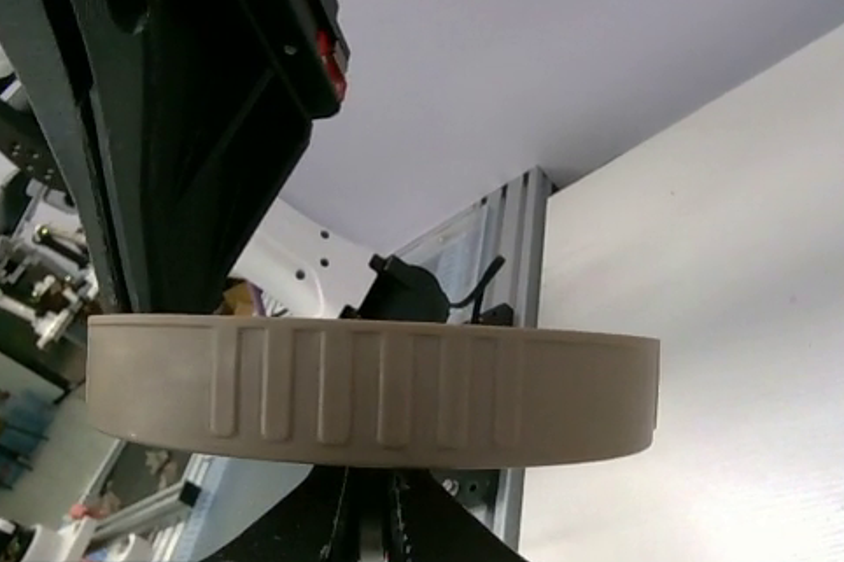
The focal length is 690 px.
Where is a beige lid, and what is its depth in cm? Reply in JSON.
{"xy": [358, 393], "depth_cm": 9.1}
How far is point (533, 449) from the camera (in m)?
0.094
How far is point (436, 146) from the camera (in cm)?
75.4
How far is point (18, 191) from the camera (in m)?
0.568
